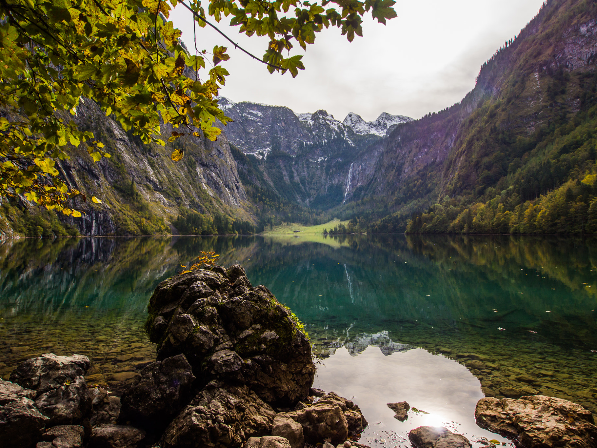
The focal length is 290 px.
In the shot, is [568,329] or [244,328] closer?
[244,328]

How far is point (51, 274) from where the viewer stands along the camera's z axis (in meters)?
30.6

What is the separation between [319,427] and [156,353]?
7655mm

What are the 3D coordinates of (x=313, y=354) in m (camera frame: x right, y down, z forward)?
(0.65, 5.47, 12.28)

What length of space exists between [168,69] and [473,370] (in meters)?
12.8

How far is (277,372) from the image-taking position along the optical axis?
7.94 m

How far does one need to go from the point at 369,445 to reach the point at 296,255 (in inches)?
2414

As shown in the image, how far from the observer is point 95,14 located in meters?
3.30

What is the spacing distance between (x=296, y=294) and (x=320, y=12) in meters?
23.6

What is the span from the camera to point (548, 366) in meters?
10.5

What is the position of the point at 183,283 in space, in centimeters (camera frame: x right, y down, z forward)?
(-373, 196, 964)

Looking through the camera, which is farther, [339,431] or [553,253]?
[553,253]

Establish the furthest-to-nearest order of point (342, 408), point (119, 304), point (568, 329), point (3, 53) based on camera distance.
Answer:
point (119, 304)
point (568, 329)
point (342, 408)
point (3, 53)

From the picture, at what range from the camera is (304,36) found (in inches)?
141

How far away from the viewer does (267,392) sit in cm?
751

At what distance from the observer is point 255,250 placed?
75328 mm

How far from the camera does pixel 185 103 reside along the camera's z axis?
3.13 m

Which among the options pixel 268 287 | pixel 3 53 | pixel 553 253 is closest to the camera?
pixel 3 53

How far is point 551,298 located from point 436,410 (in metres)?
18.9

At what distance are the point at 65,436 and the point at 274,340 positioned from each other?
4.62 metres

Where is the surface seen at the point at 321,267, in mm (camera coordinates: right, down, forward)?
(3678, 6835, 45379)

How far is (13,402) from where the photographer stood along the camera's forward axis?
17.7 feet

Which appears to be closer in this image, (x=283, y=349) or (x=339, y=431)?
(x=339, y=431)
